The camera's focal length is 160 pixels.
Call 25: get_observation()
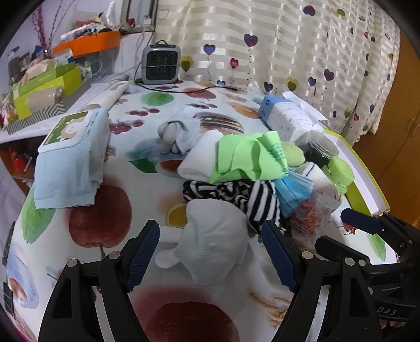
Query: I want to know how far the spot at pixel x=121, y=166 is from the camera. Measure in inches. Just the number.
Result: 8
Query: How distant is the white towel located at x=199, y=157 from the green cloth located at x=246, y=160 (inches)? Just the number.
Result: 2
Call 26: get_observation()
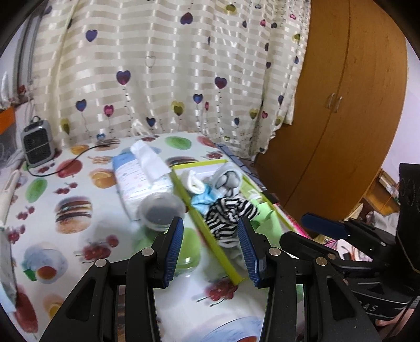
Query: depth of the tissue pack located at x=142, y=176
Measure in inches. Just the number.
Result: 10
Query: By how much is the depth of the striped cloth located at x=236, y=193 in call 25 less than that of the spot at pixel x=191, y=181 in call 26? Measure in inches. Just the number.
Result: 4
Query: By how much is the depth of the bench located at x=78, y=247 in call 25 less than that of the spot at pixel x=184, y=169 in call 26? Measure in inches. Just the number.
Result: 11
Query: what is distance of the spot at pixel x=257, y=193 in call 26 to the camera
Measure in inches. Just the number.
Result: 13
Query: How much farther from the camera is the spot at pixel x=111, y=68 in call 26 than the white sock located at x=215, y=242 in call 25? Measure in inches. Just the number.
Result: 12
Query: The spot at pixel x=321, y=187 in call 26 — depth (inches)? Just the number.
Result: 32
